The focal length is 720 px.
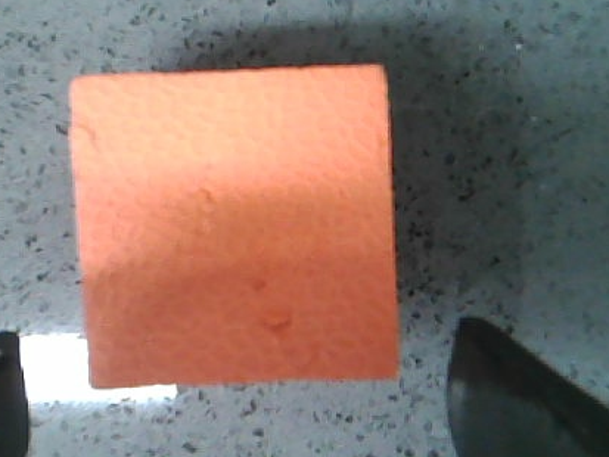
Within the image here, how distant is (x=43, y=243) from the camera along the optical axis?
0.177m

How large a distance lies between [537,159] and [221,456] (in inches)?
4.26

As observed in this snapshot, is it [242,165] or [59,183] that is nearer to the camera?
[242,165]

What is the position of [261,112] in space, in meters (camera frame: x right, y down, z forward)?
(-0.007, -0.020, 0.123)

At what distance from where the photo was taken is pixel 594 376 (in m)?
0.191

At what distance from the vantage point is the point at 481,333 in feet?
0.369

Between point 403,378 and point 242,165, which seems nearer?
point 242,165

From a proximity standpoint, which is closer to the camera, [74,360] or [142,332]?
[142,332]

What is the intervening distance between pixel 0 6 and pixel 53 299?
74 millimetres

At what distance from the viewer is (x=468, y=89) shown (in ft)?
0.601

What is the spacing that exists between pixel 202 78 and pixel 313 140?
2.2 centimetres

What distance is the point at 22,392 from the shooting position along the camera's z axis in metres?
0.107

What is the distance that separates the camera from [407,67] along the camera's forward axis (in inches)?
7.15

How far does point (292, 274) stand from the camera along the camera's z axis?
126 mm

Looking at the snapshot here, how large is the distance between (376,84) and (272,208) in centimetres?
2.8

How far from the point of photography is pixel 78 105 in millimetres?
121

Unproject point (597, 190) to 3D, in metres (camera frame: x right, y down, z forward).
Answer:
(0.073, -0.010, 0.188)

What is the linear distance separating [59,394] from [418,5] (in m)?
0.132

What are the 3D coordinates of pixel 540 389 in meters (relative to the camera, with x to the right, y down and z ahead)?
(0.029, 0.020, 0.094)

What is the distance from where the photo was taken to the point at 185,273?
0.124 m
